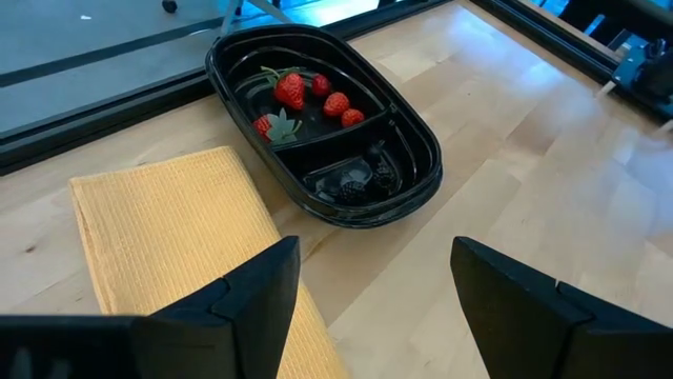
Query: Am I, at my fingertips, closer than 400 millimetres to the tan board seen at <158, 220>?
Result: yes
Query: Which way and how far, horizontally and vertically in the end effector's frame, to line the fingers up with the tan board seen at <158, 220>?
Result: 129 millimetres to the left and 37 millimetres down
